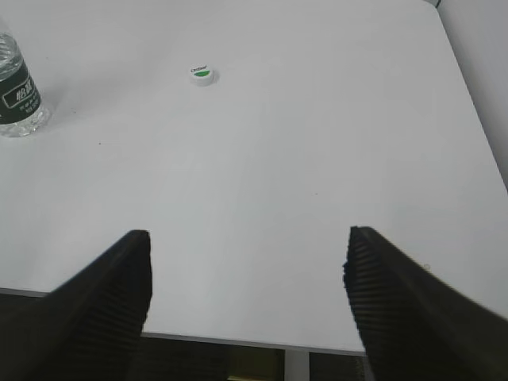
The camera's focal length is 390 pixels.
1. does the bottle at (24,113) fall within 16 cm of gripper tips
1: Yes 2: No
2: No
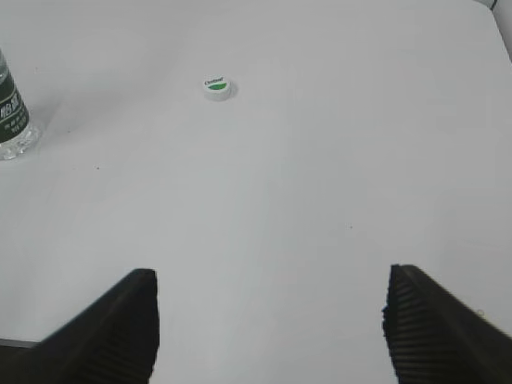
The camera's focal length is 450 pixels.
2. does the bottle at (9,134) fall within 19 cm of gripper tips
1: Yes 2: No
2: No
